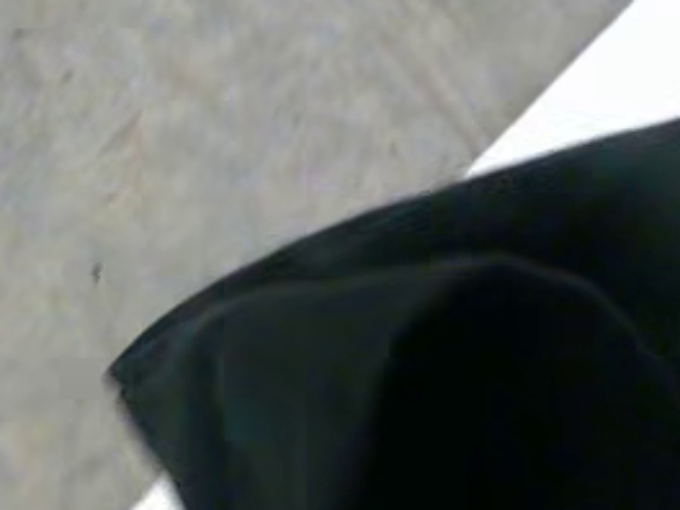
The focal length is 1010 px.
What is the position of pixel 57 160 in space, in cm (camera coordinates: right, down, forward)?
(-13.8, -4.6, 48.9)

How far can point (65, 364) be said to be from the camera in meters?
0.499

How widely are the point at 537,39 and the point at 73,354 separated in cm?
31.3

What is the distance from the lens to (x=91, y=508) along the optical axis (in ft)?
1.670

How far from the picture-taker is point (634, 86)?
1.636ft

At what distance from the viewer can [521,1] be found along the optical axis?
58.0cm

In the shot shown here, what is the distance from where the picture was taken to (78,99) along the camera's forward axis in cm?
49.0

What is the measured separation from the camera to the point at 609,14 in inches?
23.69

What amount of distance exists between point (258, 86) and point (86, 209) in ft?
0.360

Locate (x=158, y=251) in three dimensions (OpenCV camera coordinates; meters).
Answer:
(-0.092, -0.003, 0.511)

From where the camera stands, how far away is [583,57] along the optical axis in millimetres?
583

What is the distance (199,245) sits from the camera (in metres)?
0.519

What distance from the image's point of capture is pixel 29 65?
0.480 metres

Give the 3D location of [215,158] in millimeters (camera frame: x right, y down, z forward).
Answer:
(-65, -50, 519)
